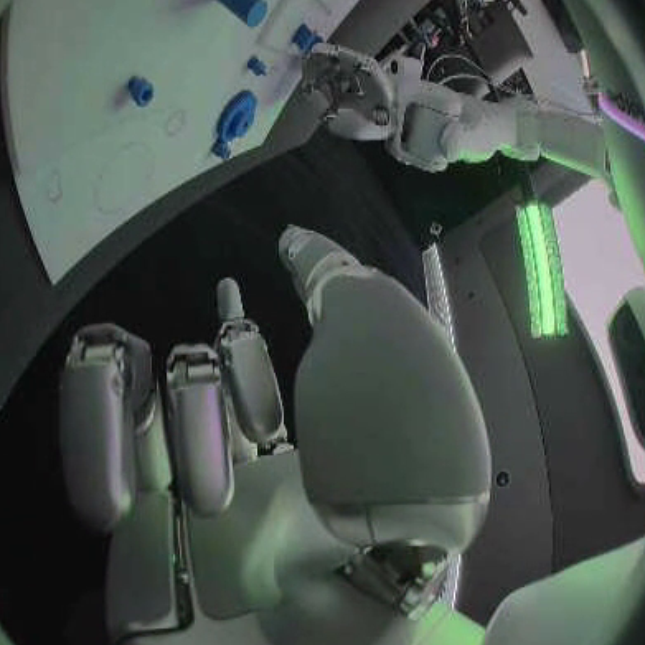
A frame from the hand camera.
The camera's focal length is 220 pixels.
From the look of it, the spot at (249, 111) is 22 centimeters from the camera.
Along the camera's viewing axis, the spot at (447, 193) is 227 centimeters out.
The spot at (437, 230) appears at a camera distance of 251 centimeters.
